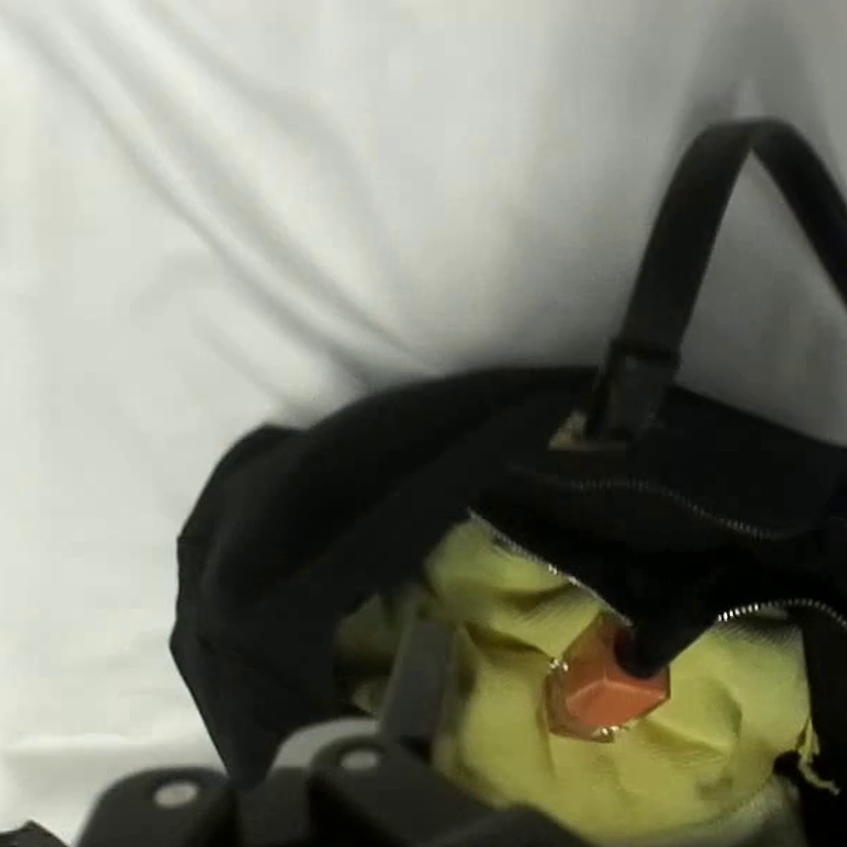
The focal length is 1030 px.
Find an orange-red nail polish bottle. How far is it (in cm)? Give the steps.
Location: (606, 682)
Edges: (564, 653), (628, 722)
Size in the image = √((628 - 564)² + (722 - 653)²) = 94 px
Actual size ≈ 3.3 cm
Distance from the camera = focal length · actual size / size in the image = 1030 · 3.3 / 94 = 36.2 cm
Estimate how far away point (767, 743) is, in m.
0.403
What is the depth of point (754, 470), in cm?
29.1
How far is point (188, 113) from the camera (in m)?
0.331
